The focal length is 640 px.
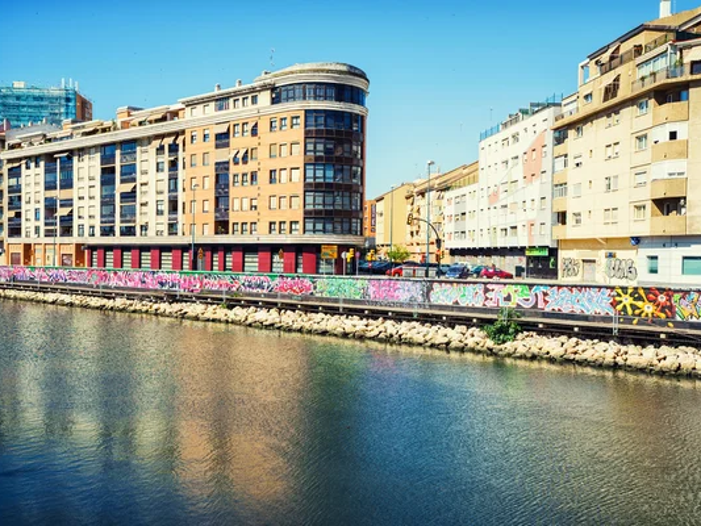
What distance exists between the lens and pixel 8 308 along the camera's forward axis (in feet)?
229

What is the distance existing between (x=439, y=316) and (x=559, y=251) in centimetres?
3394

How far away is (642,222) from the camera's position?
2215 inches

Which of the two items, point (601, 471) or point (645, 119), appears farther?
point (645, 119)

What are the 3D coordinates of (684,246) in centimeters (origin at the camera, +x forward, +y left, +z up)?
(5258, -2756, 136)

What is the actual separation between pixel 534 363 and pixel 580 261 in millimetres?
34894

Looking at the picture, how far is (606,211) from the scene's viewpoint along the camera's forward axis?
6243cm

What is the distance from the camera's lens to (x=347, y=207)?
77.1 m

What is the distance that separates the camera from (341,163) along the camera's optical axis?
76421 millimetres

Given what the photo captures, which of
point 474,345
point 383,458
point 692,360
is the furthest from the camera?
point 474,345

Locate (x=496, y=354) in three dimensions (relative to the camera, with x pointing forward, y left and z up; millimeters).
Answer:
(39300, -8943, -5597)

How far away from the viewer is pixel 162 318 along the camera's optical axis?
59.7m

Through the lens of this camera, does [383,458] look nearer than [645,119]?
Yes

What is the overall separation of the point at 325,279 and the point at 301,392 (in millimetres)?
23350

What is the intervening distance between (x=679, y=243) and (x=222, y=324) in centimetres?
3893

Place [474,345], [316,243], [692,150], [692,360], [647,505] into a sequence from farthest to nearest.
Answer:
[316,243]
[692,150]
[474,345]
[692,360]
[647,505]

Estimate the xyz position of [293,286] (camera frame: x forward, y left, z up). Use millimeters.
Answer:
(55599, 4856, -1978)

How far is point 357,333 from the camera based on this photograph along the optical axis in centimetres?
4647

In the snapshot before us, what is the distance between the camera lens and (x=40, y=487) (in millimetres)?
19252

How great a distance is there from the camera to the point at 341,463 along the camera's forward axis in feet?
69.8

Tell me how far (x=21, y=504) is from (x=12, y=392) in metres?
14.1

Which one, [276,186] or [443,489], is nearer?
[443,489]

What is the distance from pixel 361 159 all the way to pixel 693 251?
39.0 metres
